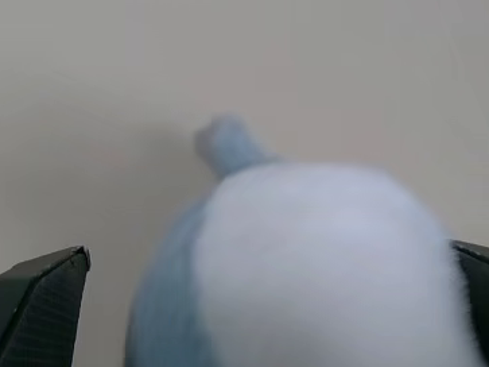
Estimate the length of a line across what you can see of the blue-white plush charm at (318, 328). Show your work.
Real size ≈ 5.9 cm
Edge pixels: (129, 328), (470, 328)
Size in the image = 470 − 129 = 341 px
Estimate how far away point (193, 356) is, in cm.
8.3
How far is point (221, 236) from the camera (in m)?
0.089
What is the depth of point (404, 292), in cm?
8.0
